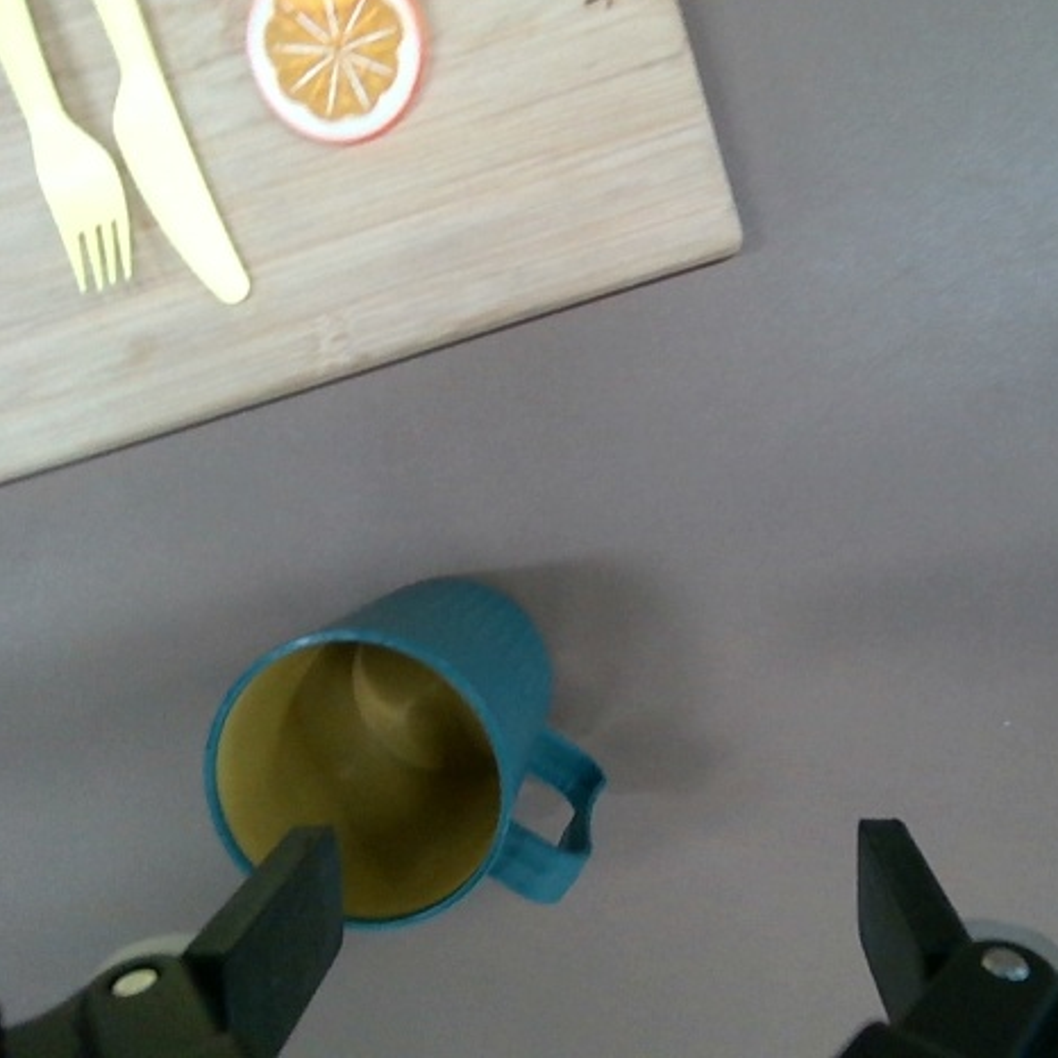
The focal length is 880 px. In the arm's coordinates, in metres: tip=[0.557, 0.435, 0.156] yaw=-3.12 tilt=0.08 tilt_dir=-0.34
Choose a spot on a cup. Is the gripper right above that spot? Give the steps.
Cup: pixel (382, 768)
Spot straight below the gripper: (655, 644)
Gap right in the picture ~ -0.097 m
Gap up in the picture ~ -0.042 m
Picture right, in the arm's axes = (cos(yaw), sin(yaw)) = (cos(-3.12), sin(-3.12)) = (-1.000, -0.022)
Picture up, in the arm's axes = (-sin(yaw), cos(yaw)) = (0.022, -1.000)
Move = gap right * picture right + gap up * picture up = -0.097 * (-1.000, -0.022) + (-0.042) * (0.022, -1.000) = (0.096, 0.044) m
Goal = tip + move = (0.557, 0.435) + (0.096, 0.044) = (0.653, 0.479) m
Length of the move = sqrt(0.096**2 + 0.044**2) = 0.106 m
Lined up (within 0.02 m)? 0.106 >= 0.02, so no
